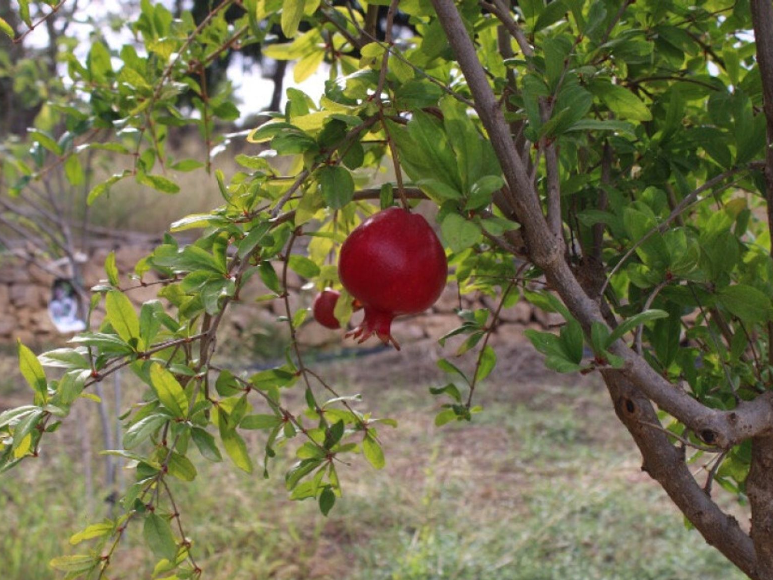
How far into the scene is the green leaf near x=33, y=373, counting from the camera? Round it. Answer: roughly 0.98 m
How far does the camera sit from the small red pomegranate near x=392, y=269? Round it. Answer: roughly 0.94 m
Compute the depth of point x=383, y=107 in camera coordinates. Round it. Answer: roughly 0.99 m
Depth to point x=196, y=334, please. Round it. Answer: roughly 1.07 m
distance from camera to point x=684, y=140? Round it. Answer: roughly 1.13 m
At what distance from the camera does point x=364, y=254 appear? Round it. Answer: roughly 0.95 m
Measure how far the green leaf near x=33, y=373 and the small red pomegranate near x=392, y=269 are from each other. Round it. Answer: roughly 0.26 m
